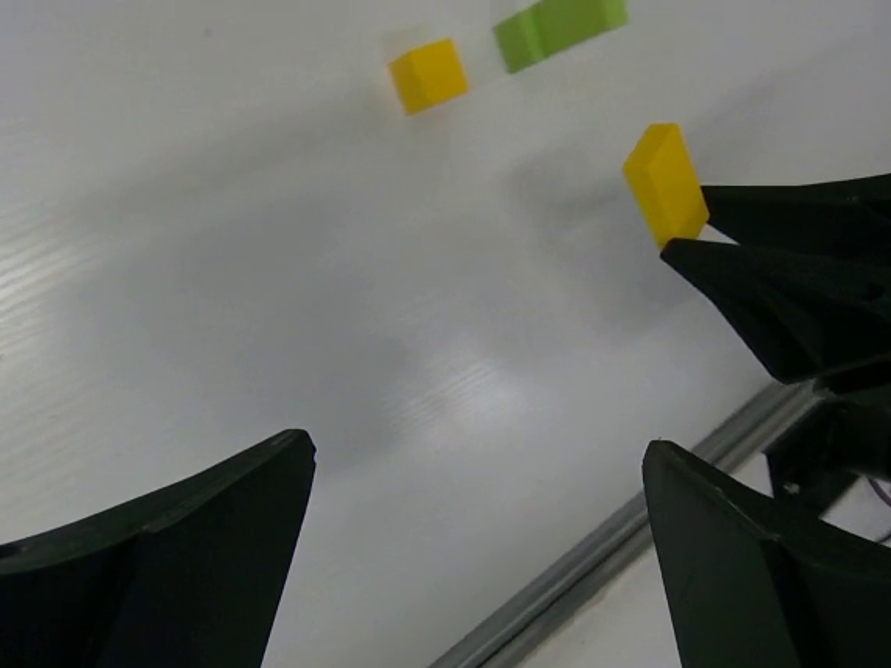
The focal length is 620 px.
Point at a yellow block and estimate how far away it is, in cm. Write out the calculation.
Position in the image: (660, 175)
Edges: (645, 132), (683, 238)
Size in pixels = √((683 - 645)² + (238 - 132)²) = 113 px
Actual size ≈ 4.5 cm
Depth = focal length × actual size / size in pixels = 620 × 4.5 / 113 = 24.7 cm
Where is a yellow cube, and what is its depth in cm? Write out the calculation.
Position in the image: (428, 74)
Edges: (397, 88), (461, 62)
Size in pixels = √((461 - 397)² + (88 - 62)²) = 69 px
Actual size ≈ 3.3 cm
Depth = focal length × actual size / size in pixels = 620 × 3.3 / 69 = 29.7 cm
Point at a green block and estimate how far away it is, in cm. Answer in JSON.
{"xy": [518, 38], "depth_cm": 31.6}
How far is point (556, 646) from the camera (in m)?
0.422
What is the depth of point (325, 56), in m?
0.283
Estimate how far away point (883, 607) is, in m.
0.057
